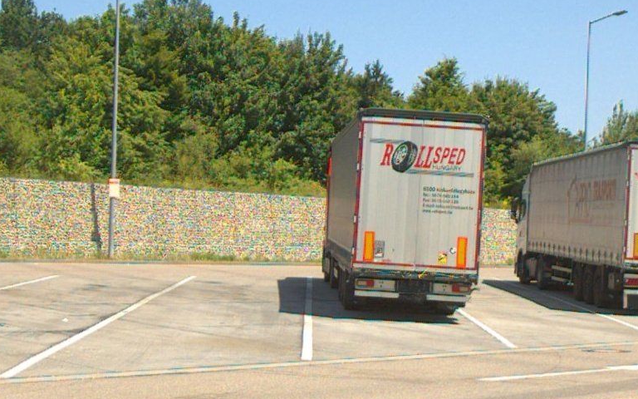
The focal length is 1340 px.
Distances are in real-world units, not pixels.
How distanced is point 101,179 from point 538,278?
56.3 feet

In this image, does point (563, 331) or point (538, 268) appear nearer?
point (563, 331)

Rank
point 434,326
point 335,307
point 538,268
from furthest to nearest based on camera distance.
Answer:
1. point 538,268
2. point 335,307
3. point 434,326

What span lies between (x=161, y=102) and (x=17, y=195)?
452 inches

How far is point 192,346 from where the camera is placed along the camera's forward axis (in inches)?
783

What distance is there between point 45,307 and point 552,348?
9.72m

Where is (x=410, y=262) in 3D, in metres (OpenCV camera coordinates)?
(1.83, 1.20, 26.78)

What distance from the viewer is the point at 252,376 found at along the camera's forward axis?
641 inches

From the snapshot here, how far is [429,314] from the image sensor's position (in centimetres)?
2896

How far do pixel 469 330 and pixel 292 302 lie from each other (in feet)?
19.7

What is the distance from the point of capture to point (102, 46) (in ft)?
176

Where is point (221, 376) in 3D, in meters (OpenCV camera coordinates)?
(-1.18, 2.04, 16.15)

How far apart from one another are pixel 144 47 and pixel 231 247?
30.7 ft

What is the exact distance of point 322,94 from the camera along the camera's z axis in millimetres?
61213

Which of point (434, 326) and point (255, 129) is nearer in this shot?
point (434, 326)

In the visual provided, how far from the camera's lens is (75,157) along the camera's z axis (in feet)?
166

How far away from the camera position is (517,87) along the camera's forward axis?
247 feet

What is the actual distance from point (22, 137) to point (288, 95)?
1441 centimetres

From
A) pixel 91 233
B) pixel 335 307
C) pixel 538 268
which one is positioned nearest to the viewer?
pixel 335 307

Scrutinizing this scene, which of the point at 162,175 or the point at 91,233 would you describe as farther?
the point at 162,175

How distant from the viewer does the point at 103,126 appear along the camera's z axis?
5232 centimetres

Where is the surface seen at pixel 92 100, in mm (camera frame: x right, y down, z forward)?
(-8598, -3585, 51233)

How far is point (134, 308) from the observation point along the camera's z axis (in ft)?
86.6
